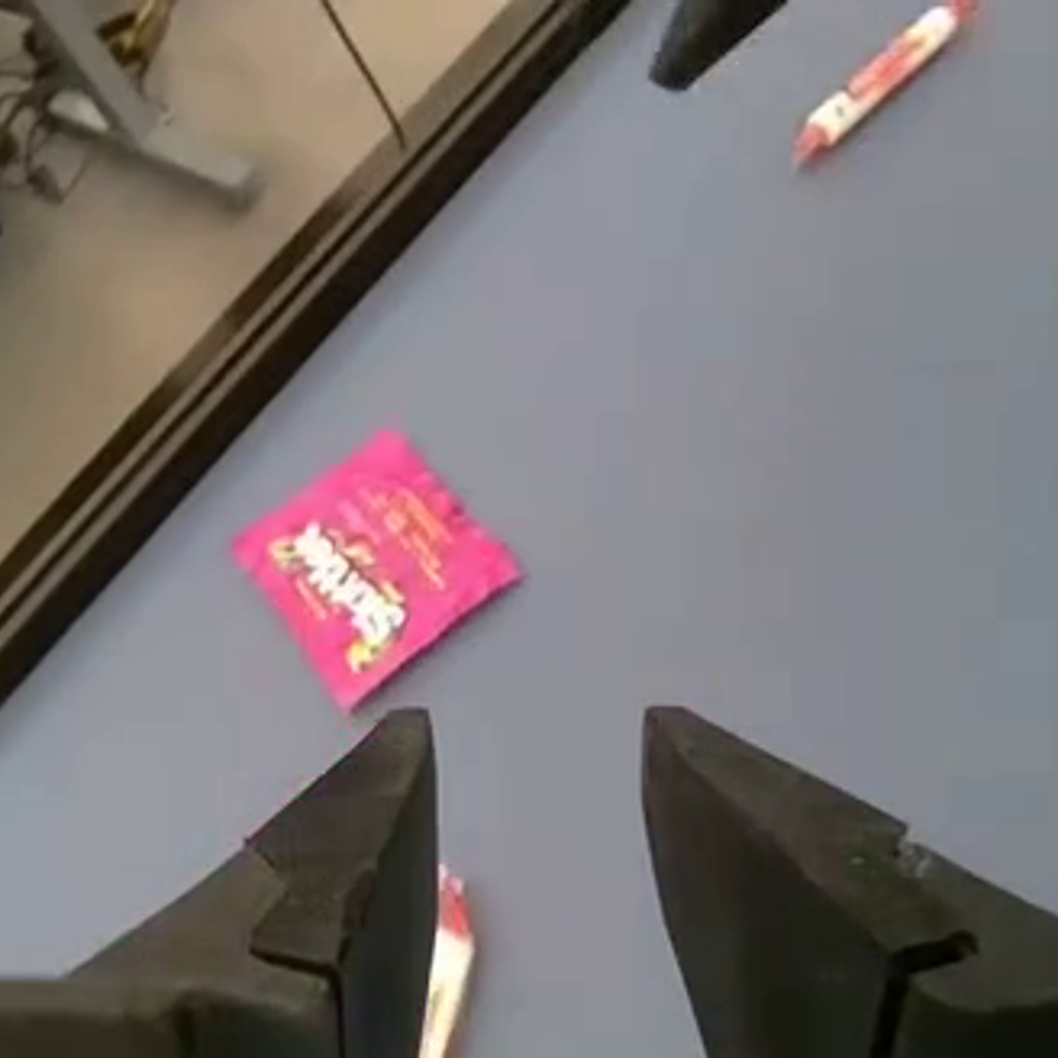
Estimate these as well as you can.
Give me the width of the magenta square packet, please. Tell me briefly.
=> Close to 73 millimetres.
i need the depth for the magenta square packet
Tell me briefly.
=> 361 millimetres from the camera.
